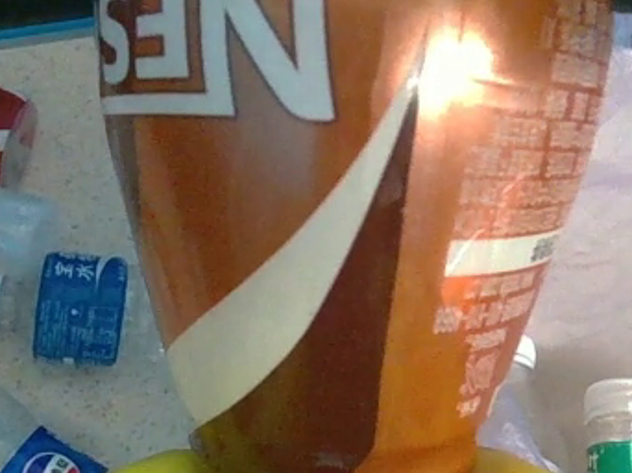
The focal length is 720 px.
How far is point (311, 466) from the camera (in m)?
0.070
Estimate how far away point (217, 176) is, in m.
0.063
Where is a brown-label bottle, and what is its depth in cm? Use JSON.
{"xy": [339, 159], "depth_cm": 6.0}
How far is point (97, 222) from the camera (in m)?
0.501
